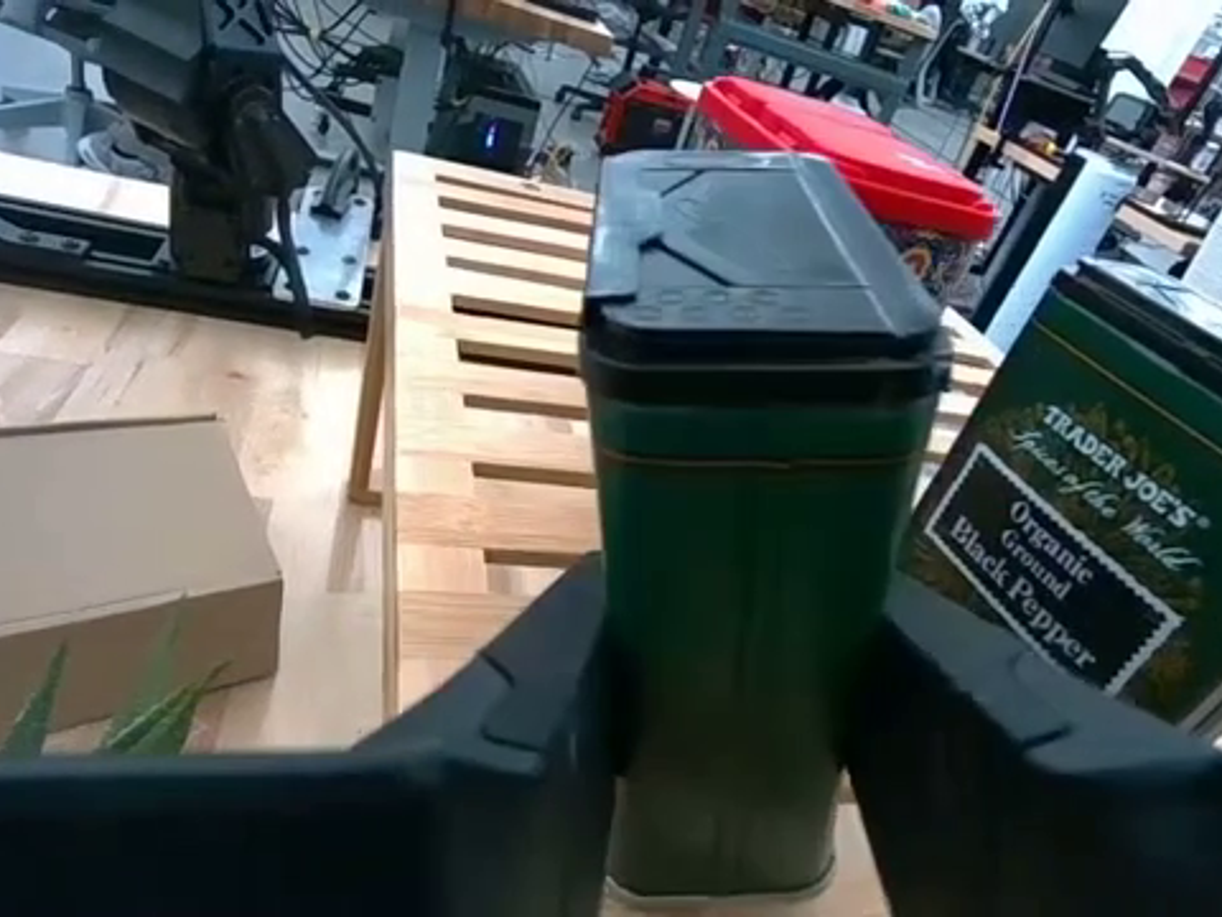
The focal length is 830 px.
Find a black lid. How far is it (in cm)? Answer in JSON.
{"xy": [757, 301], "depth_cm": 6.9}
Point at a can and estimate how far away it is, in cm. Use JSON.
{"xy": [1187, 495], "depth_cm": 11.3}
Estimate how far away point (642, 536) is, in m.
0.075
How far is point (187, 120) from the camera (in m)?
0.418
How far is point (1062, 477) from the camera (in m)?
0.130
